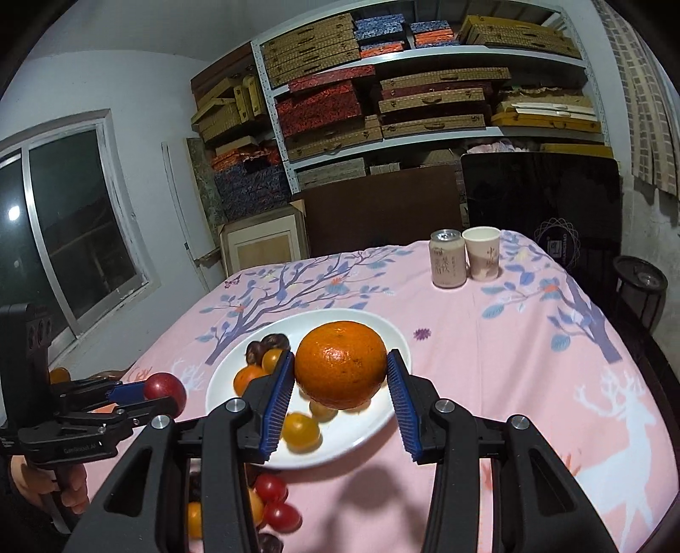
- Does reaching the yellow-orange round fruit at (x=341, y=360) with the camera take a longer move than reaching the red tomato at (x=270, y=488)?
- no
- A time-of-flight sensor at the camera times light round trips. Which gives the longer round trip: the red tomato at (x=270, y=488) or the yellow-orange round fruit at (x=341, y=360)?
- the red tomato
- Treating the picture as a map oriented with south at the top, which is further south: the yellow-orange round fruit at (x=341, y=360) or the red tomato at (x=270, y=488)?
- the yellow-orange round fruit
